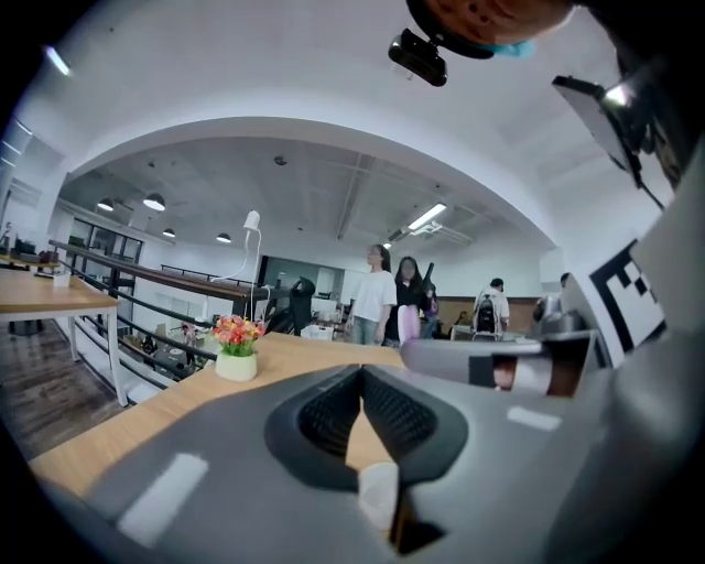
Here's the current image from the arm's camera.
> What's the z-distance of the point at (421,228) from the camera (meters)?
3.41 m
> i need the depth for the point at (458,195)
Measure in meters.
2.69 m
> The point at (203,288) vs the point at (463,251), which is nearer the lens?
The point at (203,288)
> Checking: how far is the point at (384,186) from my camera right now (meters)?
3.13 m
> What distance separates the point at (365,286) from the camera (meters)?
1.54 m
